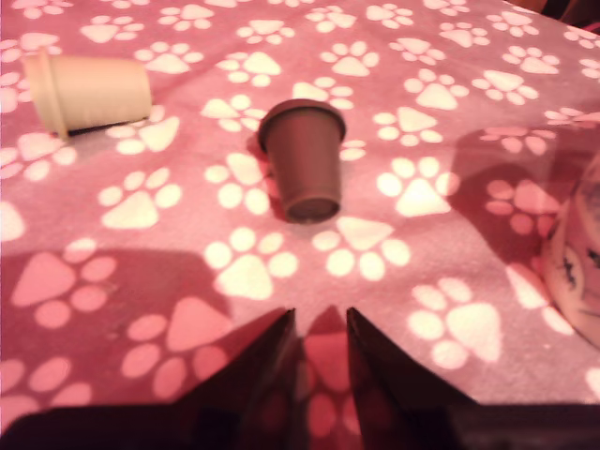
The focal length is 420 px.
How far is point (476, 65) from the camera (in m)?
0.245
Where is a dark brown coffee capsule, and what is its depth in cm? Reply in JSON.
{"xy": [302, 158], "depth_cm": 15.1}
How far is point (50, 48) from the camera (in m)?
0.223
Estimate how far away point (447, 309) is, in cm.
14.3
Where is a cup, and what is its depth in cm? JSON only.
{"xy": [577, 273], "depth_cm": 13.7}
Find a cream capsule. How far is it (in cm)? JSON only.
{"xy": [89, 91], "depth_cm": 17.0}
